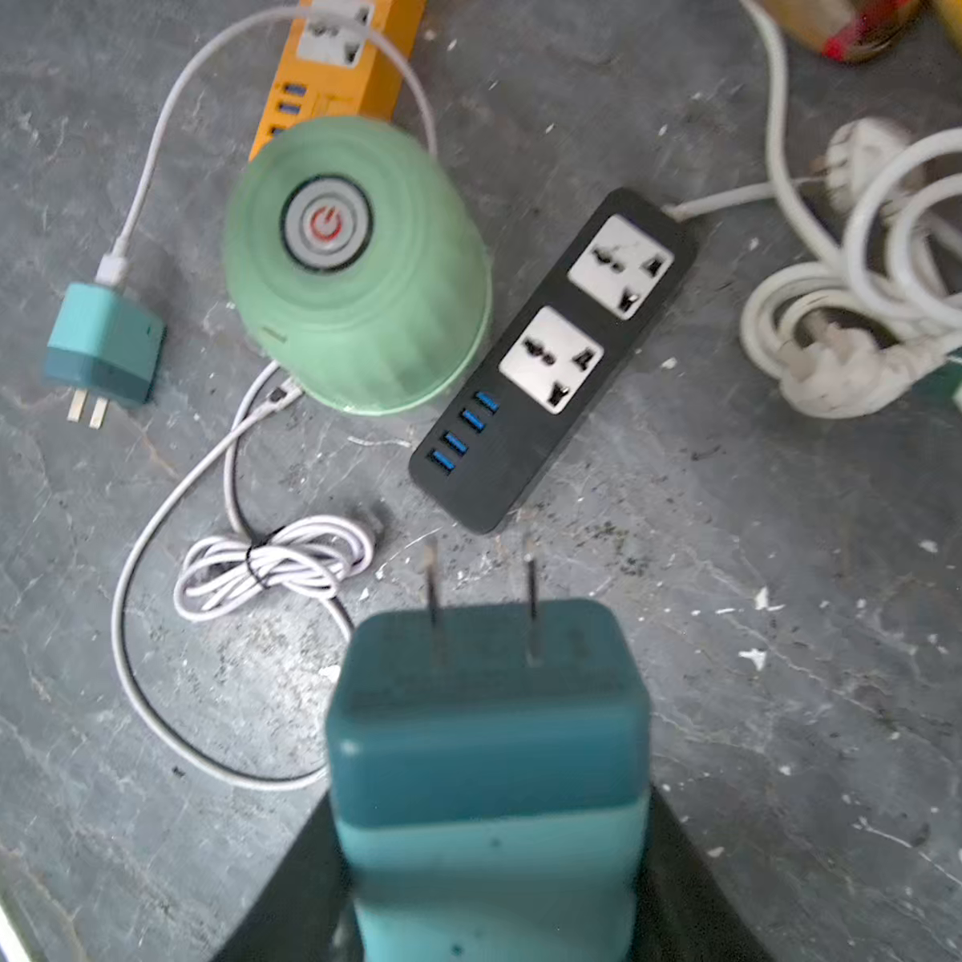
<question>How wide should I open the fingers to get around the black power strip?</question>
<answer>5.0 cm.</answer>
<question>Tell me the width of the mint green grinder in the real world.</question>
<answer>7.8 cm.</answer>
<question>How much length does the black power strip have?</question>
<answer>15.6 cm.</answer>
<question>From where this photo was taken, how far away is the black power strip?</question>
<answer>23.7 cm.</answer>
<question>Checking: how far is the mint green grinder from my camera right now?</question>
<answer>16.2 cm.</answer>
